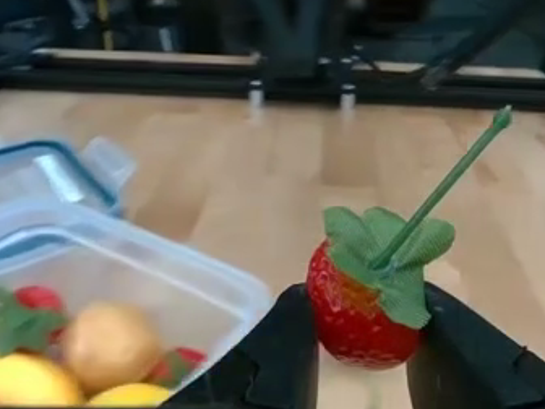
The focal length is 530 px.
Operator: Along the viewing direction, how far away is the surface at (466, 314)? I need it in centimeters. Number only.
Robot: 8.6
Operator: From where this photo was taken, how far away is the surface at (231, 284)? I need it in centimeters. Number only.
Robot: 23.4
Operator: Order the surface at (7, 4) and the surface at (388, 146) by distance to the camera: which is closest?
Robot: surface at (388, 146)
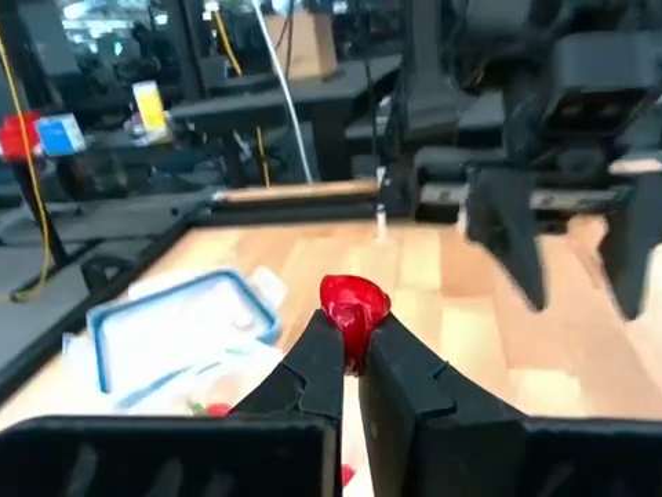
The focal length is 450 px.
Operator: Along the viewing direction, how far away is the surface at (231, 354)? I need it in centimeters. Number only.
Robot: 39.3
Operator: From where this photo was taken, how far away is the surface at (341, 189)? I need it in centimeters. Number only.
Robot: 72.9
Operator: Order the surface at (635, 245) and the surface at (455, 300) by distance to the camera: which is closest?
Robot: surface at (635, 245)
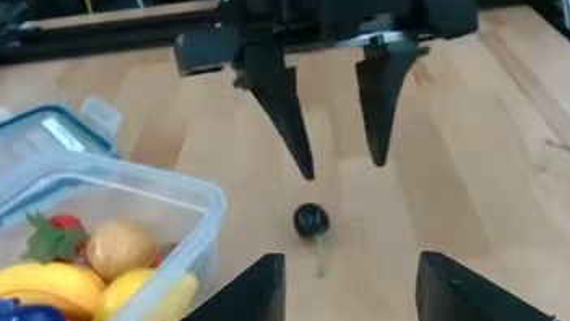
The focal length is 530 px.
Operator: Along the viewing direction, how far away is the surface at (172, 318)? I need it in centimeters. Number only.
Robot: 29.0
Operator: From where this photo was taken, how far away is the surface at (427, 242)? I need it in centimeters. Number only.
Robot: 35.1
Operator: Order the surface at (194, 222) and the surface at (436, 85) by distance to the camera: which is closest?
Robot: surface at (194, 222)
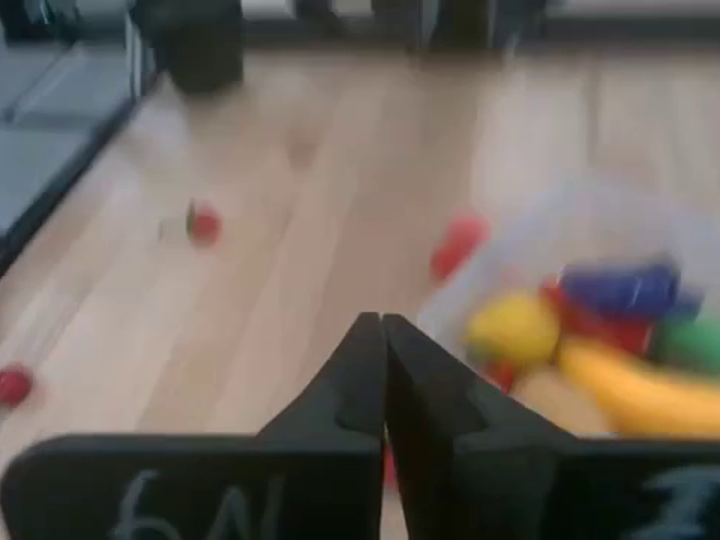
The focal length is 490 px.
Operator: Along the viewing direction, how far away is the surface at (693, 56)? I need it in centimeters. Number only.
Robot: 50.6
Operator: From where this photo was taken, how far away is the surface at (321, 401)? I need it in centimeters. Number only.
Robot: 6.5
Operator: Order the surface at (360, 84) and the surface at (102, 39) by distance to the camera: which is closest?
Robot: surface at (360, 84)
